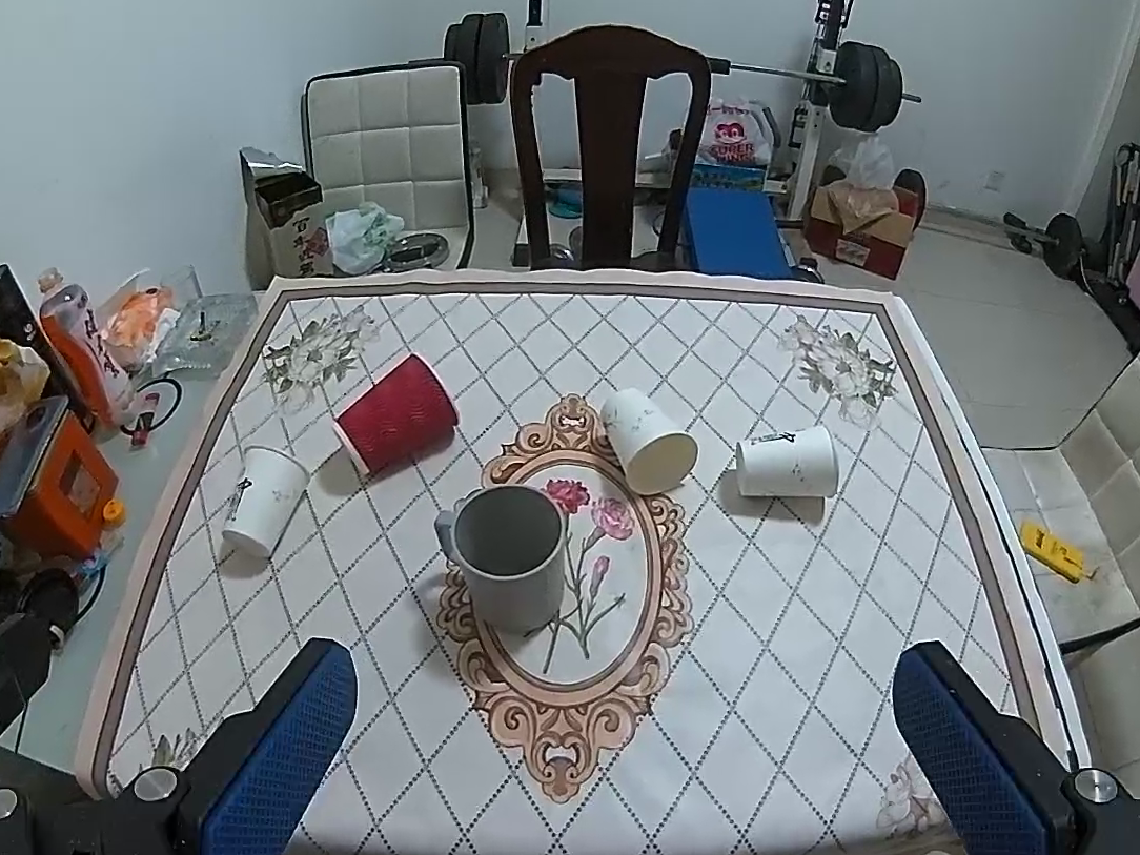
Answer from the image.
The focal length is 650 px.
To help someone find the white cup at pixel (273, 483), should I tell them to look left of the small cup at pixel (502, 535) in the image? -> yes
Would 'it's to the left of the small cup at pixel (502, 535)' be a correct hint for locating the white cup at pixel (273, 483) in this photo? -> yes
